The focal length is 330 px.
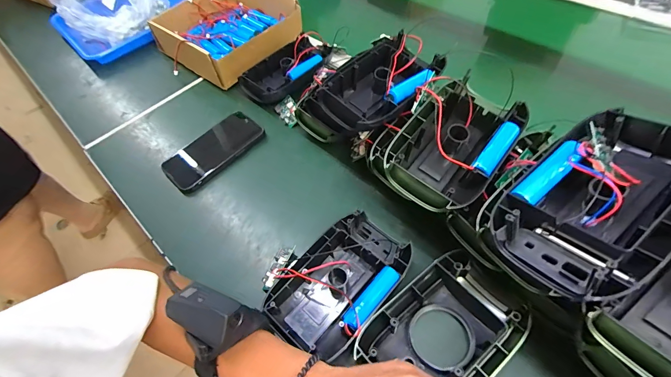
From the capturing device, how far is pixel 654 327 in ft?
0.753

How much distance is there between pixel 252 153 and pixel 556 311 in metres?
0.405

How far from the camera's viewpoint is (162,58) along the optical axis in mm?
650

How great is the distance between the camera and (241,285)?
0.358m

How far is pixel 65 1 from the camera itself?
0.625 m

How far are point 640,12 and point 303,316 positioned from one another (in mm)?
781

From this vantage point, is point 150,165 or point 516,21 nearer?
point 150,165

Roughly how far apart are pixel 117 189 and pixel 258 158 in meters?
0.215

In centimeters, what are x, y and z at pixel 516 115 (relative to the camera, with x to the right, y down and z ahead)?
(18.7, -7.6, 34.3)

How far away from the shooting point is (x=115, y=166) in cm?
48.8

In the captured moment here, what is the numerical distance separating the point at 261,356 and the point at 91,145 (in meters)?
0.474

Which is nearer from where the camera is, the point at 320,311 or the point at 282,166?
the point at 320,311

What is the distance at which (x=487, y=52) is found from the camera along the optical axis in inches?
36.58

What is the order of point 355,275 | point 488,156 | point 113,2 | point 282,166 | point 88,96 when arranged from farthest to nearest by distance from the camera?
point 113,2, point 88,96, point 282,166, point 355,275, point 488,156

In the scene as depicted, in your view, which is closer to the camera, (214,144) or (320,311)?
(320,311)

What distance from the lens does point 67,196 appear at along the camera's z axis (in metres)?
1.128

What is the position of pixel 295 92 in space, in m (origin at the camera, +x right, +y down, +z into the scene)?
(-0.065, -0.156, 0.528)

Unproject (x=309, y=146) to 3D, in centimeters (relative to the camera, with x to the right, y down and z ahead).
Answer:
(-3.8, -6.2, 48.4)

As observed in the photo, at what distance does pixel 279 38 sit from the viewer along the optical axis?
0.579 meters

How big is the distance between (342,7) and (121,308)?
2.090 m

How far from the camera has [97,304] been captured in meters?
0.277

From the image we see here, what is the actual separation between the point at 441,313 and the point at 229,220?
0.271m

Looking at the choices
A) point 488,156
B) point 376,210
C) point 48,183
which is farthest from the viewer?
point 48,183
